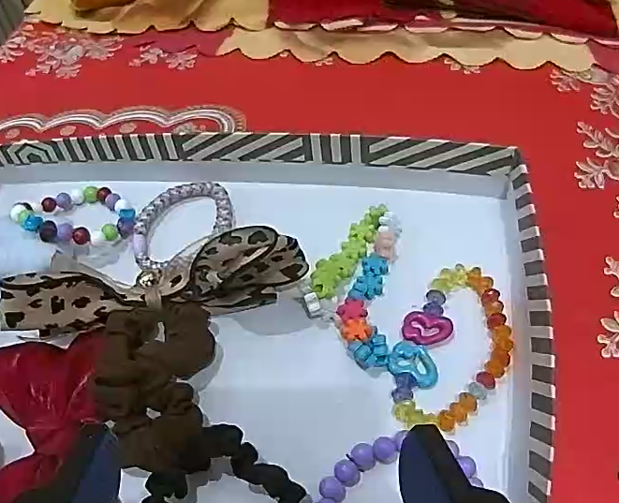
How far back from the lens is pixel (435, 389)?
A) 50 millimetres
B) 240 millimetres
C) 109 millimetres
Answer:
B
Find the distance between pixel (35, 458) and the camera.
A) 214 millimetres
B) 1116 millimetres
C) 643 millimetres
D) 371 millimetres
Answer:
A
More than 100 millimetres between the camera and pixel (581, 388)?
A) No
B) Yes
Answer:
B
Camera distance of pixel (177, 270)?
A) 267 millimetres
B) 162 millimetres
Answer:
A
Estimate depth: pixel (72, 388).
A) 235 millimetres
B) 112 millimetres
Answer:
A
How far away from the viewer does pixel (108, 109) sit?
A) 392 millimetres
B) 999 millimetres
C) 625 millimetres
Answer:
A
